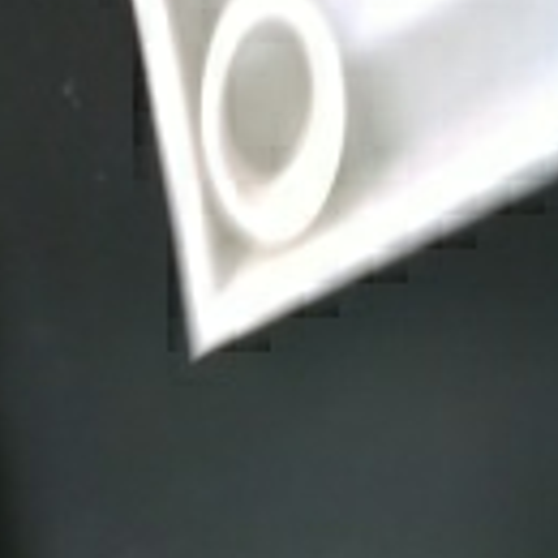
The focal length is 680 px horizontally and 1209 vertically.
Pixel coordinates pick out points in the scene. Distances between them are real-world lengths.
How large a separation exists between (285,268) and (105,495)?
0.07 meters

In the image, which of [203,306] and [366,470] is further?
[366,470]

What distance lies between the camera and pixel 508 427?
8.05 inches

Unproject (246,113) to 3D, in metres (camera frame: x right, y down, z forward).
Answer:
(-0.009, -0.025, 0.180)

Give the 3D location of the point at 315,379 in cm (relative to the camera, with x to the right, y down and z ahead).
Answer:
(1.1, 1.6, 19.6)

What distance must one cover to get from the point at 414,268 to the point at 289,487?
51 millimetres

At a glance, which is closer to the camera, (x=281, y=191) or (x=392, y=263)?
(x=281, y=191)

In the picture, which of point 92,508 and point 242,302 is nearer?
point 242,302

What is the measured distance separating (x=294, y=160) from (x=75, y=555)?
0.09 metres

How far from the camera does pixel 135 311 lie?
0.19m

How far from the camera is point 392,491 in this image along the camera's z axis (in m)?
0.20

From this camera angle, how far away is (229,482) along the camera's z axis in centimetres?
19.9

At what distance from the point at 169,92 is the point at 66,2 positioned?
41 millimetres

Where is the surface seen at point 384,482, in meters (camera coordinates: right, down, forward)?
(0.031, 0.034, 0.204)

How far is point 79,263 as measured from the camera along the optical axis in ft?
0.60

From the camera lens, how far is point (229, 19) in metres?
0.15

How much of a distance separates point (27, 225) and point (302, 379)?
0.264 ft

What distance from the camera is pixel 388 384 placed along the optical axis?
19.9 centimetres

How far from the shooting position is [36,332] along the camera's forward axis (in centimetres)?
18.6

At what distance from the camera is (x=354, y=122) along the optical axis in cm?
18.4
